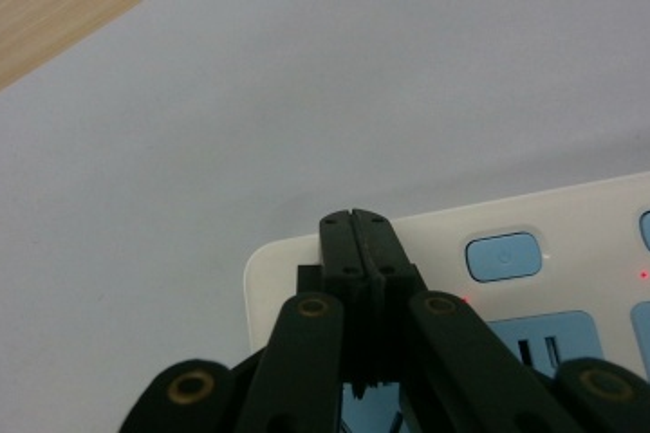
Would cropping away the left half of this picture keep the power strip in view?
yes
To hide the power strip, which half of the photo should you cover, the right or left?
right
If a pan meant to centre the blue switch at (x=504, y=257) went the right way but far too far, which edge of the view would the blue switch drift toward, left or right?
left
